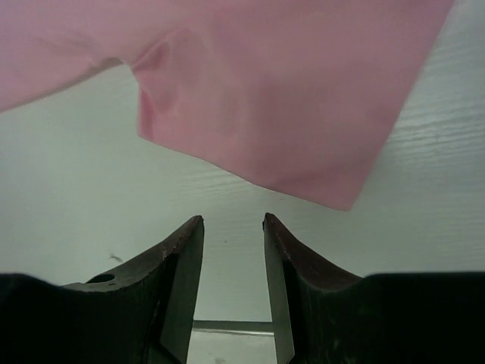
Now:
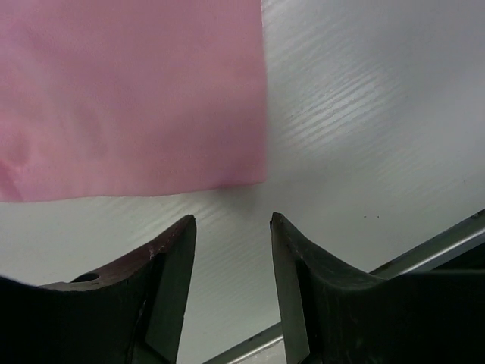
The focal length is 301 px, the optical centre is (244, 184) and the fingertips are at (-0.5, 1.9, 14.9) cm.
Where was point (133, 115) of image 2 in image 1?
[265, 116]
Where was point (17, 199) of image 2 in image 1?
[150, 137]
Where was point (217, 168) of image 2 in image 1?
[315, 185]
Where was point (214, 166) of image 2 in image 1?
[313, 182]
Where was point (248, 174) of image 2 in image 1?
[338, 200]
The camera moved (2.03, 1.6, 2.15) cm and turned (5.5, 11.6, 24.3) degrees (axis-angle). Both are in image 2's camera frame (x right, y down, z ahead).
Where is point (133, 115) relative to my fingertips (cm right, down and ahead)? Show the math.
Same point in image 1: (265, 116)
Lens distortion: small
With the camera's turn undone = (265, 116) rotated by (-5.5, -11.6, -24.3) degrees = (182, 154)
Shift in x = 182 - 133 = 49 px
Pixels from centre = 182 - 244 = -62 px
Depth = (focal length · move right - pixels from centre · move ahead) / shift = (301 · 2.03 - (-62) · 2.15) / 49 = (611.03 - (-133.3)) / 49 = 744.33 / 49 = 15.2 cm
Right of the camera = (x - centre x) · depth / focal length = (133 - 244) · 15.2 / 301 = -5.6 cm
Down from the camera = (y - centre y) · depth / focal length = (115 - 184) · 15.2 / 301 = -3.5 cm
Offset = (right, down, depth) - fingertips = (-5.6, -3.5, 15.2) - (-0.5, 1.9, 14.9) = (-5.1, -5.4, 0.3) cm
Would closing now pinch that exact spot? no
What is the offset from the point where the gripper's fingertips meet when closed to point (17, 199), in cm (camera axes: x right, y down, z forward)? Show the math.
Same point in image 1: (150, 137)
Lens distortion: small
With the camera's turn undone = (150, 137) rotated by (-5.5, -11.6, -24.3) degrees = (74, 223)
Shift in x = 74 - 17 = 57 px
Pixels from centre = 74 - 244 = -170 px
Depth = (focal length · move right - pixels from centre · move ahead) / shift = (301 · 2.03 - (-170) · 2.15) / 57 = (611.03 - (-365.5)) / 57 = 976.53 / 57 = 17.1 cm
Right of the camera ≈ -13.1 cm
Down from the camera ≈ 0.9 cm
Offset = (right, down, depth) - fingertips = (-13.1, 0.9, 17.1) - (-0.5, 1.9, 14.9) = (-12.6, -1.0, 2.2) cm
Would closing now pinch that exact spot? no
